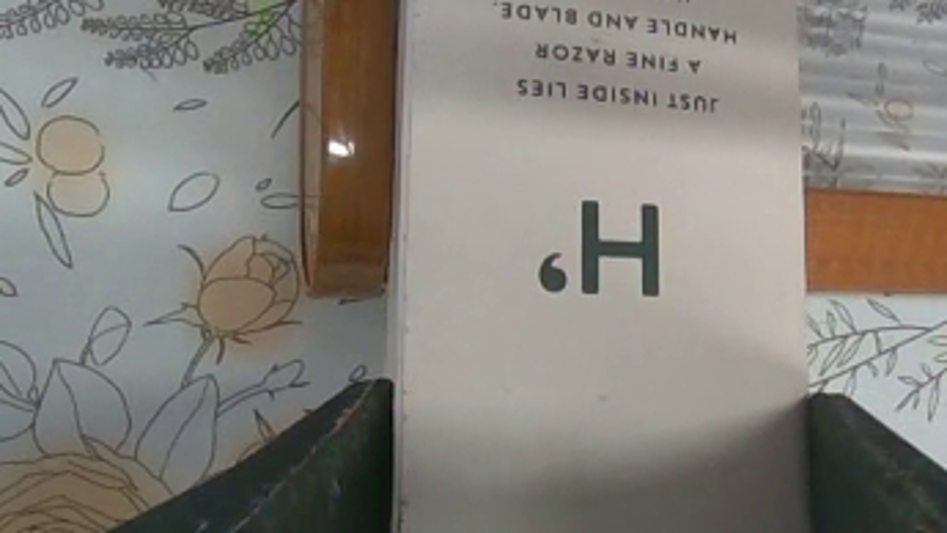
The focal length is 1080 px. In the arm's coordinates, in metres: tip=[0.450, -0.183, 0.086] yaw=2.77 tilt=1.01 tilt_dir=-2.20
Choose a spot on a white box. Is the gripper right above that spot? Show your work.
White box: pixel (605, 449)
Going straight down, the gripper lands at: (600, 417)
Gap right in the image ≈ -0.005 m
Gap up in the image ≈ -0.003 m
Image right, in the arm's axes = (cos(yaw), sin(yaw)) = (cos(2.77), sin(2.77)) = (-0.932, 0.363)
Image up, in the arm's axes = (-sin(yaw), cos(yaw)) = (-0.363, -0.932)
Move = gap right * image right + gap up * image up = -0.005 * (-0.932, 0.363) + (-0.003) * (-0.363, -0.932) = (0.006, 0.001) m
Goal = tip + move = (0.450, -0.183) + (0.006, 0.001) = (0.456, -0.182) m
Distance to move = sqrt(0.006^2 + 0.001^2) = 0.006 m
Lined up (within 0.02 m)? 0.006 < 0.02, so yes
